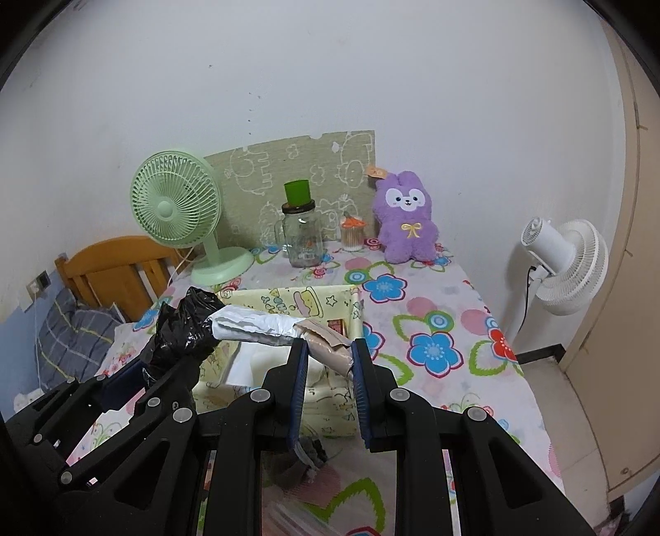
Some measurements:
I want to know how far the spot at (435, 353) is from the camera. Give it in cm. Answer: Roughly 31.8 cm.
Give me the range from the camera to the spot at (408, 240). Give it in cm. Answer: Roughly 50.5 cm.
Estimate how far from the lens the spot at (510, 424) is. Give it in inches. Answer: Roughly 8.0 in.
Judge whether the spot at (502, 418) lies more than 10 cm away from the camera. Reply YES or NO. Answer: YES.
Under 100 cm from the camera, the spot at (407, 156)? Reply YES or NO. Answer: YES.
